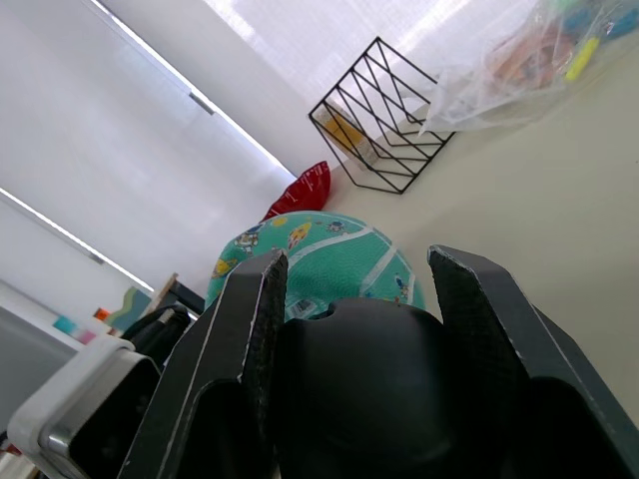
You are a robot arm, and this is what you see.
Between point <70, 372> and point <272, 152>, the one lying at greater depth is point <272, 152>.
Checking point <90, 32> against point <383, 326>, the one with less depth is point <383, 326>.
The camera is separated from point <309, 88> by 892 mm.
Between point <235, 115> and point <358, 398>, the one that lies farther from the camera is point <235, 115>.
